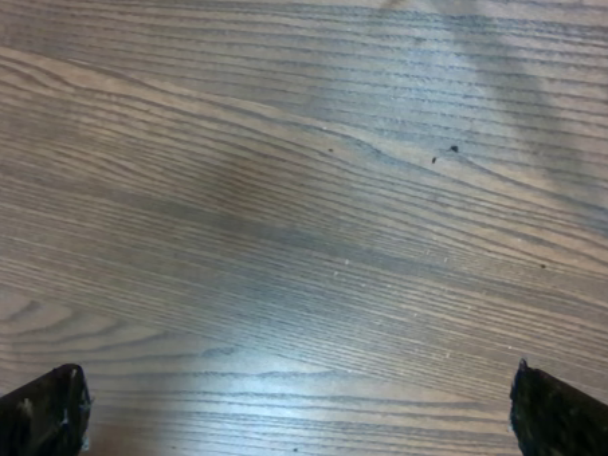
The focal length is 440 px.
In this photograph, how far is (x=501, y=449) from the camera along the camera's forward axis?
0.318 metres

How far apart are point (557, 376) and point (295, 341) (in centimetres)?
18.6

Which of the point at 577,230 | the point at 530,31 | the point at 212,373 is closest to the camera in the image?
the point at 530,31

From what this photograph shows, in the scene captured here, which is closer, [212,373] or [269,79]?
[269,79]

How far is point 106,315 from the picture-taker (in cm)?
30.5

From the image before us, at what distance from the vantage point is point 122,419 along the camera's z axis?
0.322 m

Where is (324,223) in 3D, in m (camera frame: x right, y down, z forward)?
(0.013, -0.003, 0.286)

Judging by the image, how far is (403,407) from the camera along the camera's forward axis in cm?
31.3

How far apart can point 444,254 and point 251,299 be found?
0.133 meters

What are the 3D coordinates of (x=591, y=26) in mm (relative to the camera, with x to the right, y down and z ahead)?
(170, -119, 256)

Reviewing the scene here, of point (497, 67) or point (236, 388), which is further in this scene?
point (236, 388)

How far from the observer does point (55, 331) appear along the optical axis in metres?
0.308

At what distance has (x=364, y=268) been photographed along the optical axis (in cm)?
29.1

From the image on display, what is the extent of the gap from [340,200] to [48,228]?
196 millimetres

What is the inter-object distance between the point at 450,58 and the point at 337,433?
0.880ft

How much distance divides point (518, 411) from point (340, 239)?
0.200 metres

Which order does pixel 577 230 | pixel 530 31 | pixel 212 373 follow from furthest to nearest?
1. pixel 212 373
2. pixel 577 230
3. pixel 530 31

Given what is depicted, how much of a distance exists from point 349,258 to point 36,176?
0.213 m

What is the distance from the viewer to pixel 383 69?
26.5 cm

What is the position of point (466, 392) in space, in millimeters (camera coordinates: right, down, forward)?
(116, 118, 308)

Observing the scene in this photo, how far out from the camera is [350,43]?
26.3 centimetres

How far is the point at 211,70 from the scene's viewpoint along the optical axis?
0.268m

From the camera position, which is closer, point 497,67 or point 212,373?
point 497,67
